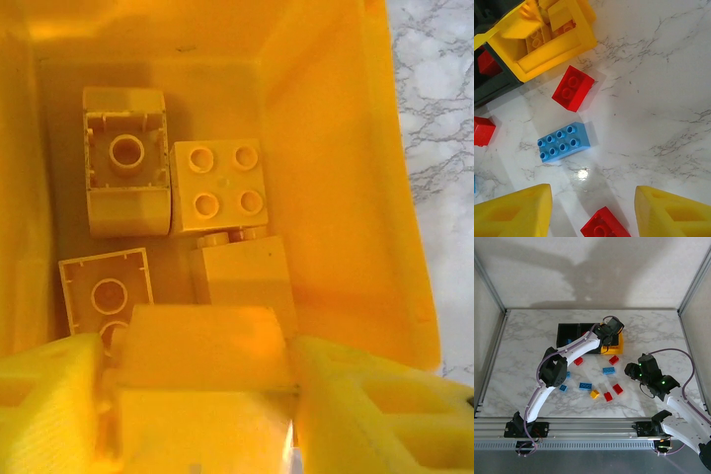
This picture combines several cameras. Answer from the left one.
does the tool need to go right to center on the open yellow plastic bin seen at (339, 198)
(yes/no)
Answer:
Yes
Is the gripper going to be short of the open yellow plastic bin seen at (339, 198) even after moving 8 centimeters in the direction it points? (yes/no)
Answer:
No
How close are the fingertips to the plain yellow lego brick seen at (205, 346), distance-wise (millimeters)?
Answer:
9 millimeters
